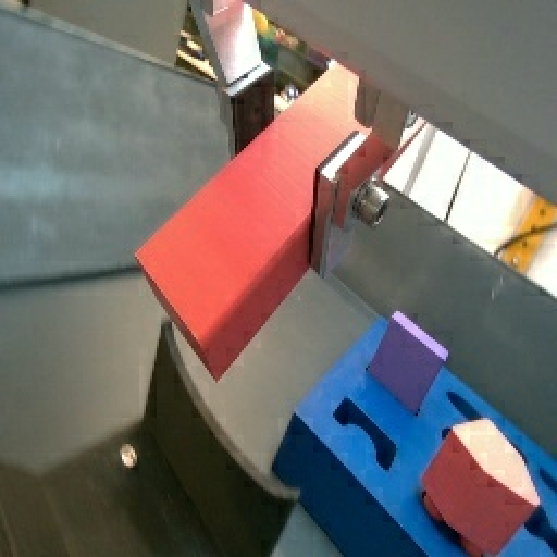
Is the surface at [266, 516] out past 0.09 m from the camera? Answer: Yes.
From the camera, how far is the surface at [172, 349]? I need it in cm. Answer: It's 22.6 cm away.
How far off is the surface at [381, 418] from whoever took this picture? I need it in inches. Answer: Roughly 11.5 in from the viewpoint.
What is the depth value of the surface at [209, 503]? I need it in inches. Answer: Approximately 8.4 in.
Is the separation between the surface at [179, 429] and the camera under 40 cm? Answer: Yes.
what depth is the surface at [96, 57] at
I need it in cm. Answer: 39.3 cm from the camera.
